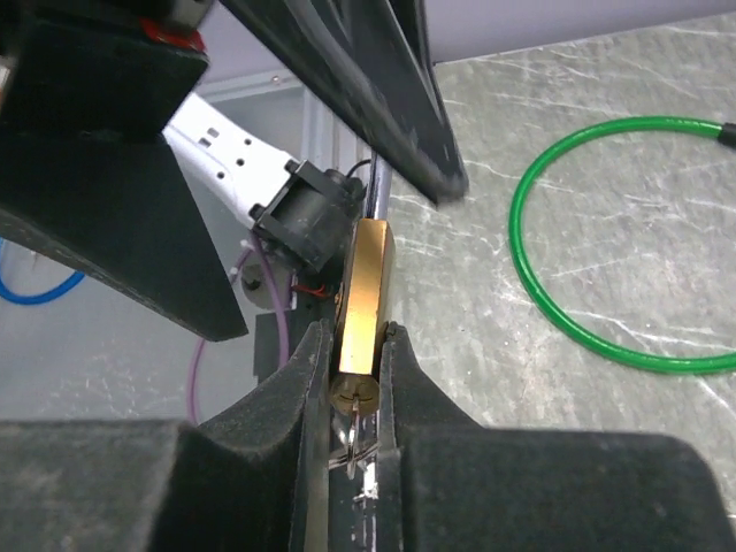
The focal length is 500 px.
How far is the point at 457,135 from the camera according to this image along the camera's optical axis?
0.567 m

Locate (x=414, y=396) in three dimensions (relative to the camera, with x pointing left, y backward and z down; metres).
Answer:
(-0.008, -0.090, 0.022)

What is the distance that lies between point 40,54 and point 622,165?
1.690 feet

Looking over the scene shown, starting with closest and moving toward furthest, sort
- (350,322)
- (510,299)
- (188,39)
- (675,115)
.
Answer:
(350,322), (188,39), (510,299), (675,115)

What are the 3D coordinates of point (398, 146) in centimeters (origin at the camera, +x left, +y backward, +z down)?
(-0.6, -9.3, -2.4)

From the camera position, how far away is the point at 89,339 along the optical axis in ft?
1.887

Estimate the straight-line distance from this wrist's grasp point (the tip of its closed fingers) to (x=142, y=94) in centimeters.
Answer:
9.8

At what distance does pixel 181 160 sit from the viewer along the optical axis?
402mm

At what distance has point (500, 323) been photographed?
0.474 m

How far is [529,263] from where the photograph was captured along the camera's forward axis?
48.9cm

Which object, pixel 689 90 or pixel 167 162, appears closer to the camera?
pixel 167 162

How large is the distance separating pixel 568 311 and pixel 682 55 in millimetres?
327

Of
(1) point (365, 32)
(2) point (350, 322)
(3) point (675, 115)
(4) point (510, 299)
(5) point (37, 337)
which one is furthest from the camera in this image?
(5) point (37, 337)

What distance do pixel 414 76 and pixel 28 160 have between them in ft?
0.364

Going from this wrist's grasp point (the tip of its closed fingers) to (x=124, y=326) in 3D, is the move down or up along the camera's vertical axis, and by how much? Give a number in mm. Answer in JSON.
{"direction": "down", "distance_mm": 39}

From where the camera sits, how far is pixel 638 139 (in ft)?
1.676

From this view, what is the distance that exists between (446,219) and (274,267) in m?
0.194

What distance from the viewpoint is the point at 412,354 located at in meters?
0.116

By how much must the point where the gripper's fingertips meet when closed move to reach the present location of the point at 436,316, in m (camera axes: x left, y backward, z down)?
(-0.070, -0.343, 0.022)

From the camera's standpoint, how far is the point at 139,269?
14.7 cm

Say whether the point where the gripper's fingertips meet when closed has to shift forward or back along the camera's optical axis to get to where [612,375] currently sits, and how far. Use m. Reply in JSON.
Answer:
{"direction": "forward", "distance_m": 0.283}

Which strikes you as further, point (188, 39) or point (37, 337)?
point (37, 337)

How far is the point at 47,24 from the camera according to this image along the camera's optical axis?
12.1 centimetres

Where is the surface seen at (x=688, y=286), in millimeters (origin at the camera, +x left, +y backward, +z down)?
(-292, -445, 10)

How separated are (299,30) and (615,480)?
0.262 feet

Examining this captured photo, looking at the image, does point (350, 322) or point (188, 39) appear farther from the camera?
point (188, 39)

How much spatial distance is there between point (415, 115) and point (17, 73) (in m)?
0.107
